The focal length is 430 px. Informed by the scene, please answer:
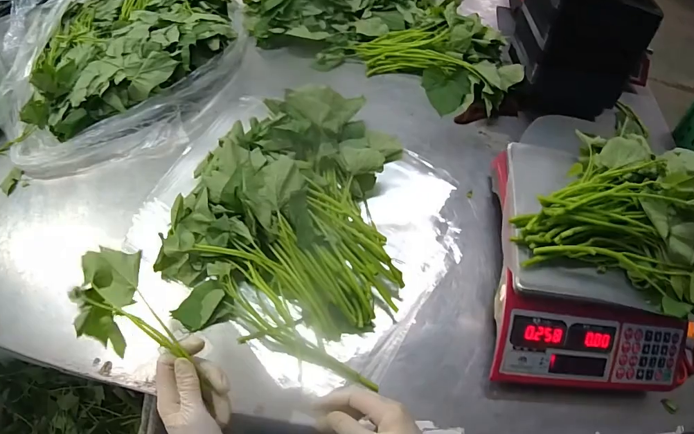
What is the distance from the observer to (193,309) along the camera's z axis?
526 mm

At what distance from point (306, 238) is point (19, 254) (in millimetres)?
515

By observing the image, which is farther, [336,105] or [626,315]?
[336,105]

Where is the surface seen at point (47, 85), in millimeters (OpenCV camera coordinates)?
(-550, -265, 628)

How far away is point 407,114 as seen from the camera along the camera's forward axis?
0.730 meters

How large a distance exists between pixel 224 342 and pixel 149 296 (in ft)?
0.419

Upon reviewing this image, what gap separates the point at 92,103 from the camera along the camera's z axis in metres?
0.664

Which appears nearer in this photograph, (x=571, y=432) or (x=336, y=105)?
(x=571, y=432)

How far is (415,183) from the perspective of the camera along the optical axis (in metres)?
0.633

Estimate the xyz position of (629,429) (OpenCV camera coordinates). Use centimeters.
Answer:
(40.8, 28.1, 44.6)

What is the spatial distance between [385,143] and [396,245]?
0.170 metres

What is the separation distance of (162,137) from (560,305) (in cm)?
66.9

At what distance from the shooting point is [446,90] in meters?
0.747

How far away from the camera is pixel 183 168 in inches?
25.76

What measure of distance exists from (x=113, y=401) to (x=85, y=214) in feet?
1.767

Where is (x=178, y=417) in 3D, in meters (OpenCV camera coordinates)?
(-0.146, 0.174, 0.321)

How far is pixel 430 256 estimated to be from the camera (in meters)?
0.570

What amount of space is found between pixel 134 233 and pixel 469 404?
1.729 feet

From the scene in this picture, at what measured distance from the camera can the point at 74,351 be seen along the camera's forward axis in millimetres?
504

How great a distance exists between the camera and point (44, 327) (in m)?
0.514
